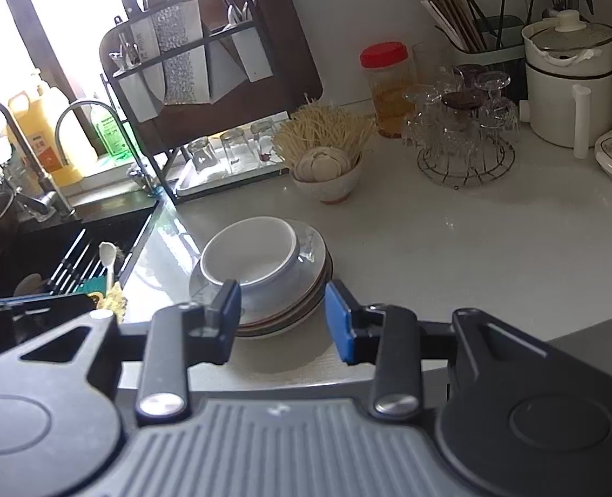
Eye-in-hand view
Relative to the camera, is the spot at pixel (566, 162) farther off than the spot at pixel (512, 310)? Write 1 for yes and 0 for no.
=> 1
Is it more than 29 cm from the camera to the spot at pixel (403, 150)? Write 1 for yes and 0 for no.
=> 1
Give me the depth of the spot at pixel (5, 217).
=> Around 88.0 cm
